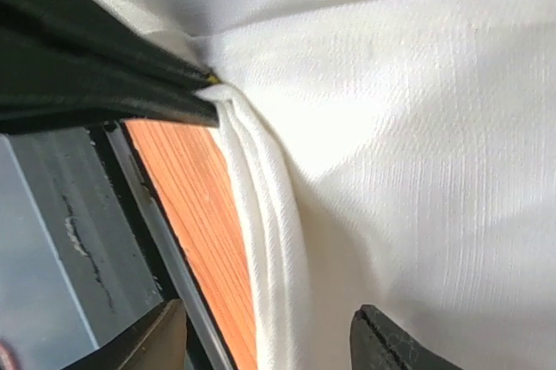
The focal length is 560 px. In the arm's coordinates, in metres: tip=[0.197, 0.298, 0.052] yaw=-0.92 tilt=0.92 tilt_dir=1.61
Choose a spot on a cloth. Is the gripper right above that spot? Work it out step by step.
Cloth: pixel (521, 132)
Where the gripper would land: (342, 276)
Offset right in the image ≈ 0.043 m
Offset up in the image ≈ 0.049 m
Image right, in the arm's axes = (cos(yaw), sin(yaw)) = (cos(-0.92), sin(-0.92)) = (0.606, -0.796)
Image up, in the arm's axes = (-sin(yaw), cos(yaw)) = (0.796, 0.606)
Move = offset right × image right + offset up × image up = 0.043 × (0.606, -0.796) + 0.049 × (0.796, 0.606) = (0.065, -0.005) m
Goal = tip + move = (0.197, 0.298) + (0.065, -0.005) = (0.262, 0.293) m
Distance to move = √(0.065² + (-0.005)²) = 0.065 m
Lined up (within 0.02 m)? 0.065 ≥ 0.02, so no
